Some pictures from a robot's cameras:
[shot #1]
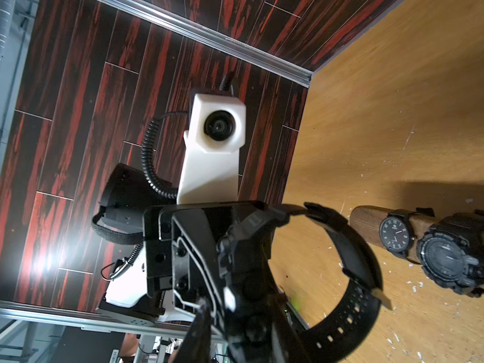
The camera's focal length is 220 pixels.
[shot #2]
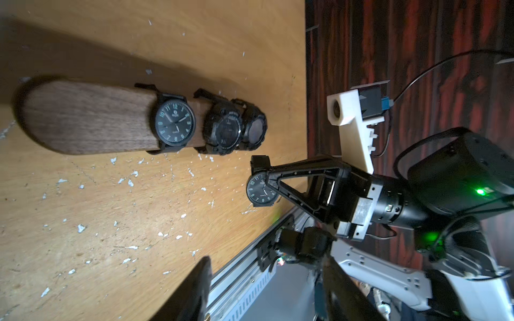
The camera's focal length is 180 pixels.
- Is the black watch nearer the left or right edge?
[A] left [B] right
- [A]
